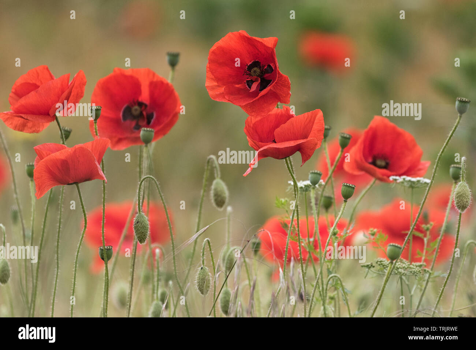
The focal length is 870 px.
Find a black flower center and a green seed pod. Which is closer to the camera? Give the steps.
Black flower center: at (137, 115), depth: about 65.7 cm
Green seed pod: at (141, 227), depth: about 54.9 cm
Comparison: 54.9 < 65.7
Closer to the camera: green seed pod
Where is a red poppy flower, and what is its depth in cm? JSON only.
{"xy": [401, 227], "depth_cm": 67.3}
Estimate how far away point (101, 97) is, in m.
0.636
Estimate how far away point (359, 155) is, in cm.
63.5
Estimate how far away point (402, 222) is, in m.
0.671
